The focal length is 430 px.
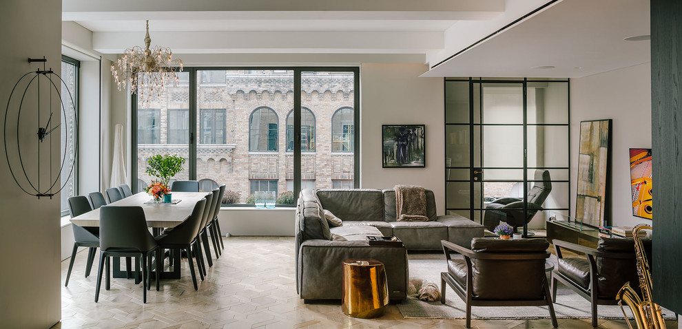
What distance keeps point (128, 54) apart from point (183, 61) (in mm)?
2072

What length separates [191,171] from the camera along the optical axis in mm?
7254

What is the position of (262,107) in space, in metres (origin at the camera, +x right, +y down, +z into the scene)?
(-1.34, -0.98, 7.30)

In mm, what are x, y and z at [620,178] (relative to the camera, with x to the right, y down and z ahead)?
(3881, 196, 5938)

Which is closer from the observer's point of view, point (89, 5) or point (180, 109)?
point (89, 5)

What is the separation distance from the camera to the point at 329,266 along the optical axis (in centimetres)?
388

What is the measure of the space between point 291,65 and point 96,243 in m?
4.14

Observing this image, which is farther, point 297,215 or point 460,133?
point 460,133

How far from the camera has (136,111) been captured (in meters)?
7.21

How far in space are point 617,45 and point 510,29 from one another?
1373 mm

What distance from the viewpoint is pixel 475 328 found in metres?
3.42

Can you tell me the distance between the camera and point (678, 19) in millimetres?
1862

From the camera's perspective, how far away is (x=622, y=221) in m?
5.91

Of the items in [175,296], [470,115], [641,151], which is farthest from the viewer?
[470,115]

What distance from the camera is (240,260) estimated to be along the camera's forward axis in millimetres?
5480

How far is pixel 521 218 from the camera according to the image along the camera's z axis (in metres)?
7.22

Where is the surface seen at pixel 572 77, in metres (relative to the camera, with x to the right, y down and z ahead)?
(3.64, -1.37, 6.70)

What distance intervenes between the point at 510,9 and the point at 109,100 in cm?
601

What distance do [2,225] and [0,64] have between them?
3.56 ft

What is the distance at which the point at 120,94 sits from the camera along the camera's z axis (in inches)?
273

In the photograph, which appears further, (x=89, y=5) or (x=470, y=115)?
(x=470, y=115)

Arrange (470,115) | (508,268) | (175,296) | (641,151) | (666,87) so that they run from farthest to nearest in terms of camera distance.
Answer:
(470,115) → (641,151) → (175,296) → (508,268) → (666,87)

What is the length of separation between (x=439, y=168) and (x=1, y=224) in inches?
228
